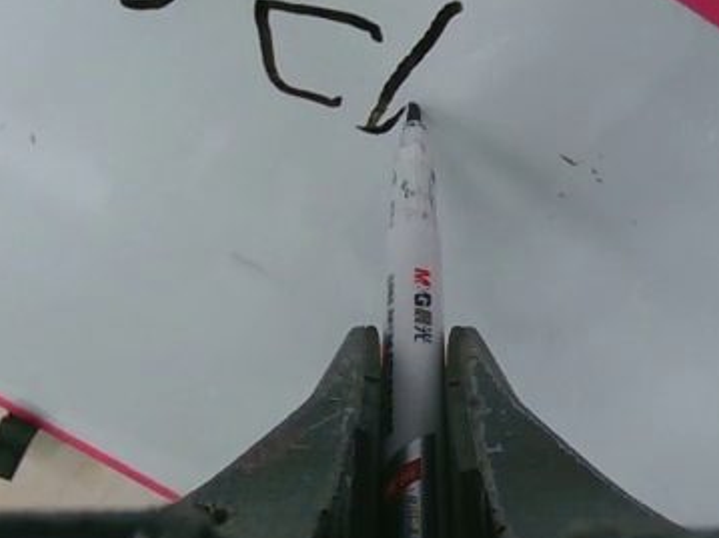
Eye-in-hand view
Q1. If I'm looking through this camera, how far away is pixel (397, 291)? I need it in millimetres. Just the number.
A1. 141

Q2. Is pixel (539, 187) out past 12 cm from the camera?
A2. Yes.

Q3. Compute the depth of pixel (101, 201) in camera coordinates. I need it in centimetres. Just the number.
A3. 24.0

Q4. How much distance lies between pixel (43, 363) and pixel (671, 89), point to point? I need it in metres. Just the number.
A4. 0.237

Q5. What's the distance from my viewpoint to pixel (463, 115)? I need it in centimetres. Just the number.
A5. 17.9

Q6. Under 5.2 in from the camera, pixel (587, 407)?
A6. No.

